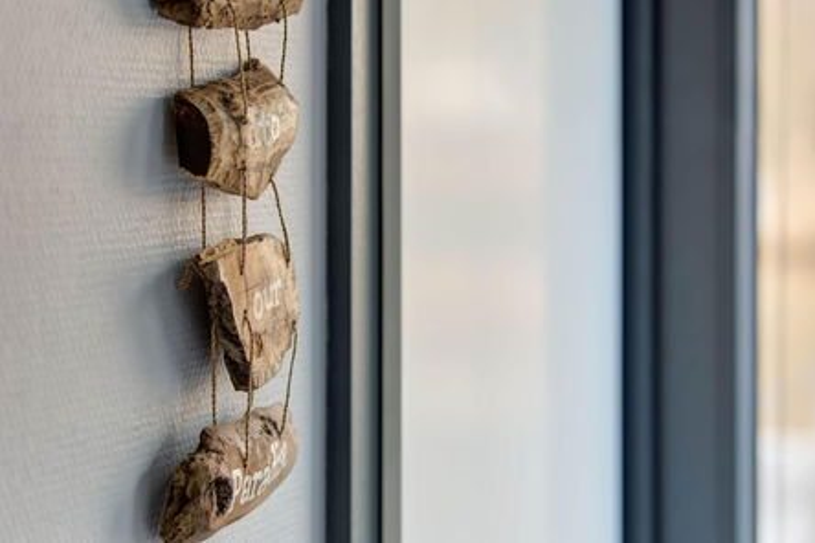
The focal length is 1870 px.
[INFO] the small wooden block located at (256, 299) actual length: 0.10 m
[INFO] camera-to-small wooden block located at (256, 299) distance: 1.21 m
